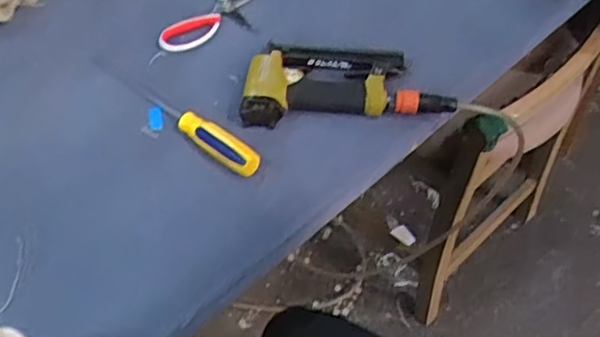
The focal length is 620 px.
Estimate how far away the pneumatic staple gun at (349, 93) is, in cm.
77.0
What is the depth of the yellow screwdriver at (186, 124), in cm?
74.8
